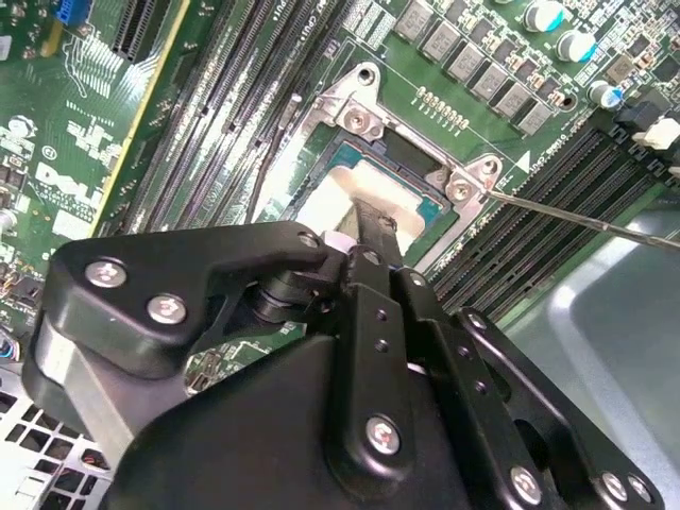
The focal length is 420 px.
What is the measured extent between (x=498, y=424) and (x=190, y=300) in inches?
2.36

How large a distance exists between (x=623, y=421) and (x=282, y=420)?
0.13m

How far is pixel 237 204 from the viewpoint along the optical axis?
0.17 metres

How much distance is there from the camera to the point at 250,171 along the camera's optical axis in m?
0.16

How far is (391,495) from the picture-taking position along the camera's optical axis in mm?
60

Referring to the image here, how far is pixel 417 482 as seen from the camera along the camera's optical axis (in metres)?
0.07

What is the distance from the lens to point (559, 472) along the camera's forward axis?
88 millimetres

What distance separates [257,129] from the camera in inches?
5.92

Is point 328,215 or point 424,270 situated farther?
point 424,270

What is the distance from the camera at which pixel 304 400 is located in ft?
0.23

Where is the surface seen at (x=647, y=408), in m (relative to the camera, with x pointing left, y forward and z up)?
(-0.101, 0.135, -0.051)

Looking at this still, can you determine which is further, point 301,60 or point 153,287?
point 301,60

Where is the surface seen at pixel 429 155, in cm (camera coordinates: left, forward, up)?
(-3.4, 15.4, 3.6)

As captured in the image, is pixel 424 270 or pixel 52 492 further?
pixel 52 492

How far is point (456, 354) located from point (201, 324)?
5.4 centimetres

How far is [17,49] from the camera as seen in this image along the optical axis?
0.381 feet

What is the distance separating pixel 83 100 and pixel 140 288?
11.4 cm

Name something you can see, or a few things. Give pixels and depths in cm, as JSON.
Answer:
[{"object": "cpu", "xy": [342, 193], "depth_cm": 15.6}]
